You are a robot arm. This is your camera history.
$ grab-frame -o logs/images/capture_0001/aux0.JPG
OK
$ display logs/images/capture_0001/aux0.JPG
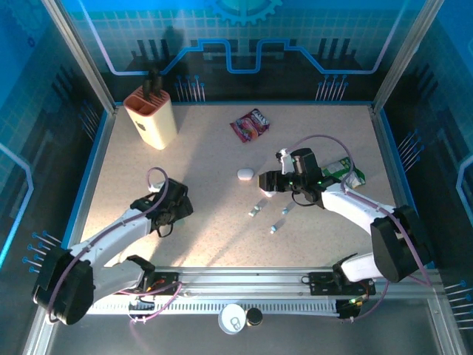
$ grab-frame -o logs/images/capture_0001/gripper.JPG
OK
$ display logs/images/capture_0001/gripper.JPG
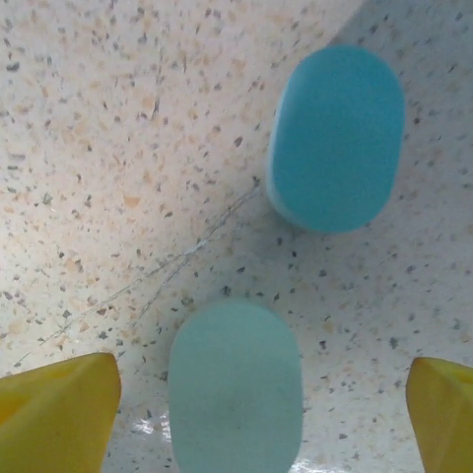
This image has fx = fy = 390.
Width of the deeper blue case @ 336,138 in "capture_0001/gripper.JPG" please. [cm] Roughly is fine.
4 cm
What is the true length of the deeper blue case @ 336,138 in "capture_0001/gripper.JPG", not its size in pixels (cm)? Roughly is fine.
6 cm
